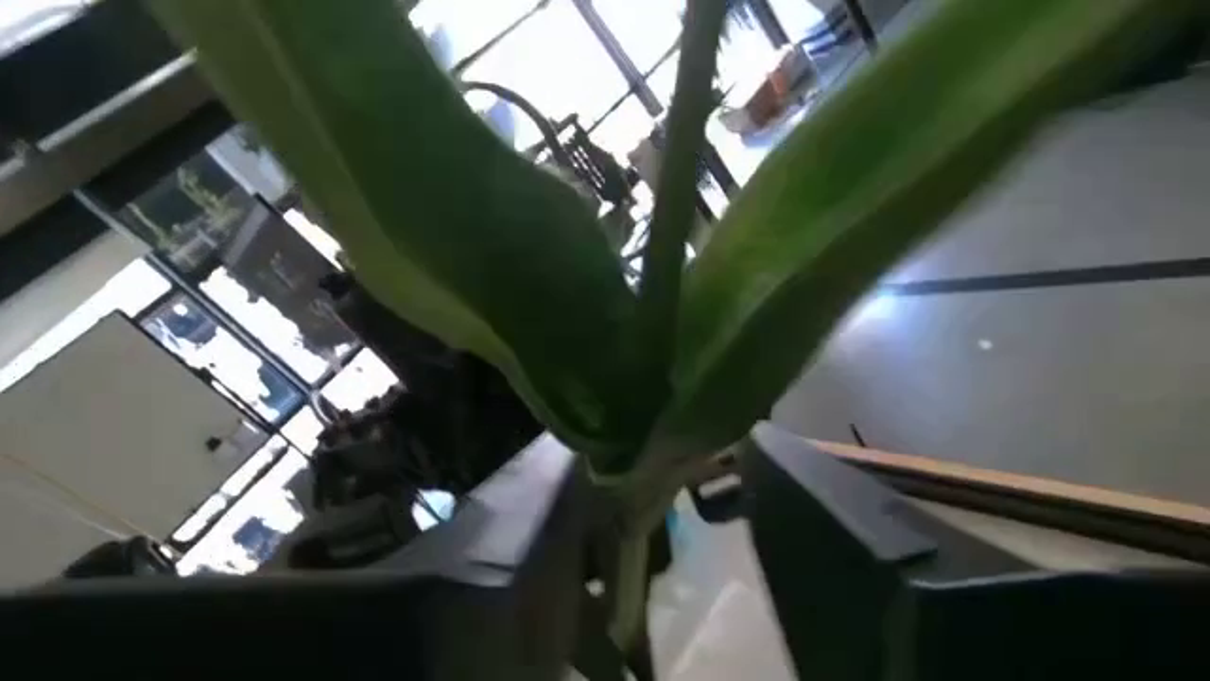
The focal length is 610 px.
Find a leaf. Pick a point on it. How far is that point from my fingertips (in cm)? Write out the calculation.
Where the fingertips would meet: at (676, 444), depth ≈ 10.9 cm
Leaf: at (859, 188), depth ≈ 7.9 cm
Ahead = object depth - fingertip depth = 7.9 - 10.9 = -3.0 cm
Right of the fingertips ≈ 2.1 cm
Down from the fingertips ≈ -3.8 cm
Distance = sqrt(ahead^2 + right^2 + down^2) = sqrt((-3.0)^2 + 2.1^2 + (-3.8)^2) = 5.3 cm
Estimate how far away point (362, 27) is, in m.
0.07
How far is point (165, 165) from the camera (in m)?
2.97
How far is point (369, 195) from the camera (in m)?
0.08
